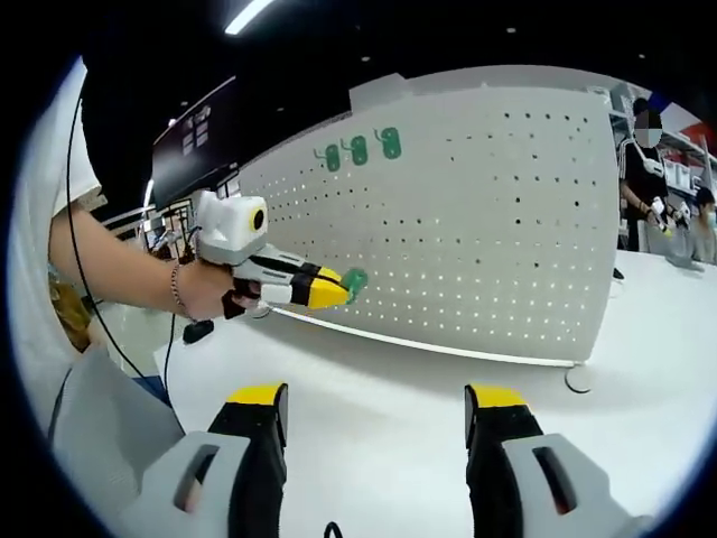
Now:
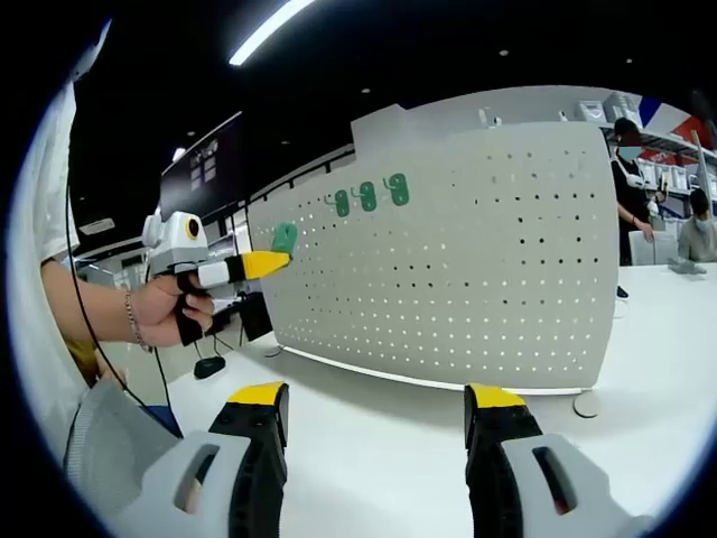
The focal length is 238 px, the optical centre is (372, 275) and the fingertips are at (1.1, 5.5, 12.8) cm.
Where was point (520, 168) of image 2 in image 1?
[517, 127]
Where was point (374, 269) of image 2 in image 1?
[364, 224]
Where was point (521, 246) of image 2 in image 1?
[516, 204]
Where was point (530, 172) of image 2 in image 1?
[528, 132]
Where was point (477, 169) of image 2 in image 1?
[473, 126]
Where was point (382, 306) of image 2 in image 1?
[370, 262]
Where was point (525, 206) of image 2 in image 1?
[522, 165]
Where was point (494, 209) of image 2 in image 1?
[488, 165]
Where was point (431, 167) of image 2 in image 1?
[425, 122]
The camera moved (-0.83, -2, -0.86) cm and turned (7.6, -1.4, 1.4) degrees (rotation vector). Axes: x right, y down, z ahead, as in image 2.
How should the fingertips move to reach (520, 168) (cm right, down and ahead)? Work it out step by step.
Same point in image 1: (517, 127)
Lens distortion: too large to triangulate
Depth by eye ~ 22.1 cm
Right of the camera ~ 17.6 cm
Down from the camera ~ -12.7 cm
From the fingertips = (right, down, depth) - fingertips = (17.6, -12.7, 22.1) - (1.1, 5.5, 12.8) = (16.5, -18.2, 9.3) cm
If I closed now, would that point be between the fingertips? no
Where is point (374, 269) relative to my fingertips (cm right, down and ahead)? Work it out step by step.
Same point in image 1: (364, 224)
Lens distortion: small
Without the rotation = (364, 224) rotated by (-7.6, 1.4, -1.4) degrees = (369, 256)
Disparity in y = 256 - 269 = -13 px
Pixels from centre = 256 - 275 = -19 px
Depth = (focal length * move down - pixels from centre * move ahead) / disparity = (238 * (-2) - (-19) * (-0.86)) / (-13) = (-476 - 16.34) / (-13) = -492.34 / (-13) = 37.9 cm
Right of the camera = (x - centre x) * depth / focal length = (374 - 372) * 37.9 / 238 = 0.3 cm
Down from the camera = (y - centre y) * depth / focal length = (269 - 275) * 37.9 / 238 = -1.0 cm
From the fingertips = (right, down, depth) - fingertips = (0.3, -1.0, 37.9) - (1.1, 5.5, 12.8) = (-0.8, -6.5, 25.1) cm
If I closed now, would that point be between the fingertips? no
